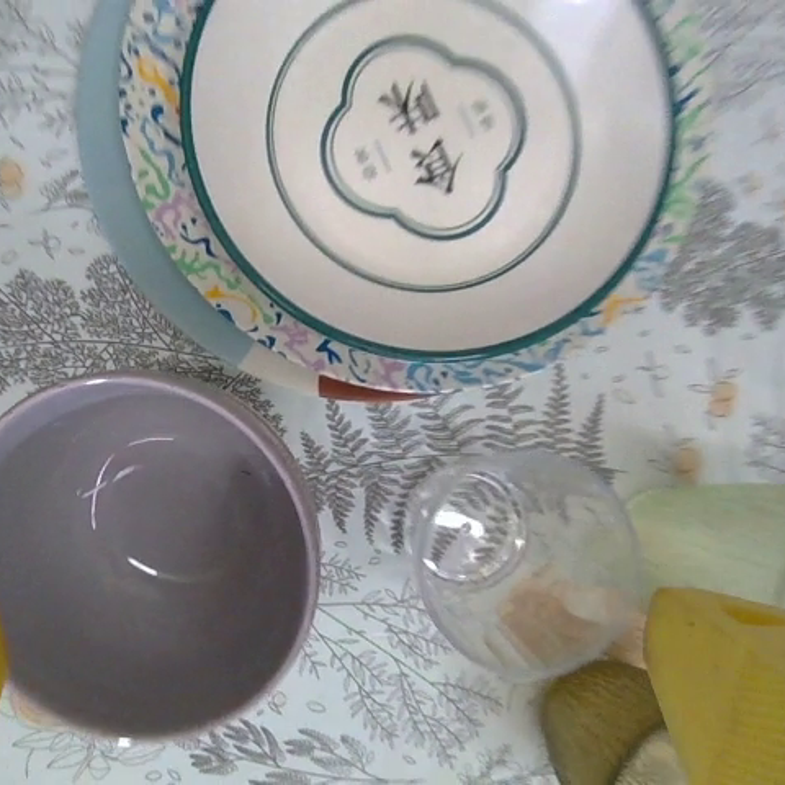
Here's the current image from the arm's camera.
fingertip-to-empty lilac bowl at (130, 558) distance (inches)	6.9
